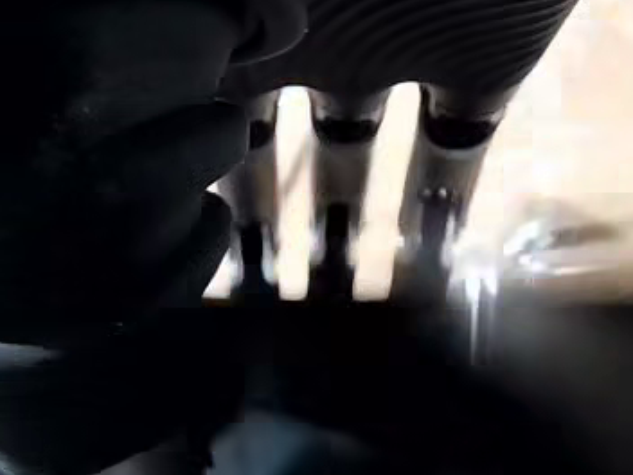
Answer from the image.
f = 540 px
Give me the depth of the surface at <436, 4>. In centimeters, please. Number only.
7.9

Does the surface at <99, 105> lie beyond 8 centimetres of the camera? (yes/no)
no

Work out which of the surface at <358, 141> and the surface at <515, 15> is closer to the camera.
surface at <515, 15>

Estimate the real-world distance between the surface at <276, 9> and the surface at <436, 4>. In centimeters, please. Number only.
2.6

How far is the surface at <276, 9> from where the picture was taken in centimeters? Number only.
6.4

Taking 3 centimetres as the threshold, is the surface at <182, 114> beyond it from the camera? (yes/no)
yes

